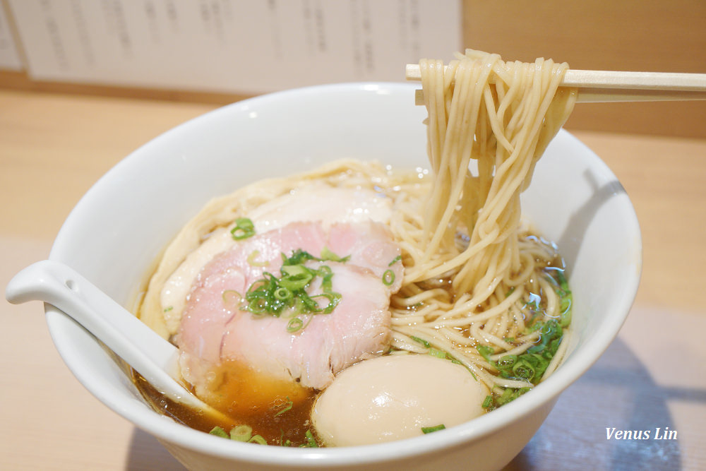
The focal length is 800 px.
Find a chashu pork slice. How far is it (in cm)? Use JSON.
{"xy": [270, 334], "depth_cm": 26.4}
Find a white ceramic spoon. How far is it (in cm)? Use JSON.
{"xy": [106, 325], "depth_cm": 24.0}
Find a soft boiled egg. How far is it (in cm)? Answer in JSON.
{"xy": [396, 400], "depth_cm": 23.9}
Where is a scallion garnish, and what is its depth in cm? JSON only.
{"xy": [293, 289], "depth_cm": 27.1}
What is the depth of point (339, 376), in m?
0.257
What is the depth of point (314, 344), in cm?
26.2
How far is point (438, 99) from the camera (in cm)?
26.2
